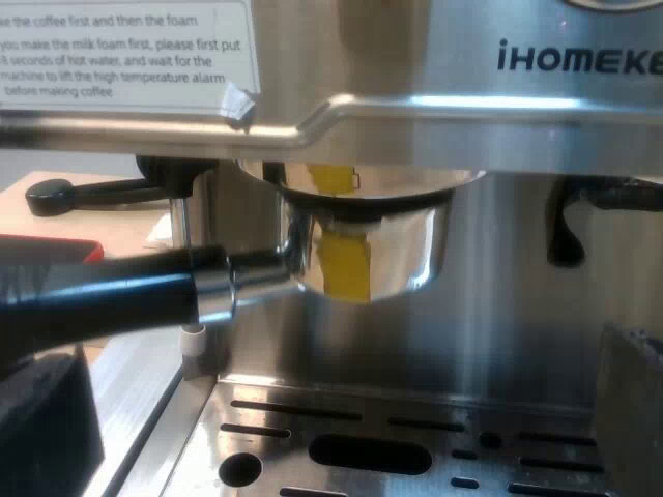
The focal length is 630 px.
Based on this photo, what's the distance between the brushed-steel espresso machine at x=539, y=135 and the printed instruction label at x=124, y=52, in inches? roughly 4in
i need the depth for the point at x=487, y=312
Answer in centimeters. roughly 29cm
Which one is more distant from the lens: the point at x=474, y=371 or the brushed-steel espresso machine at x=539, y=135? the point at x=474, y=371
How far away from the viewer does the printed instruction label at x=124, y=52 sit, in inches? roughly 6in
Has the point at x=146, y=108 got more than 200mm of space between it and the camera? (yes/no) no
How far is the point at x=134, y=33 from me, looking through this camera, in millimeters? roughly 142mm
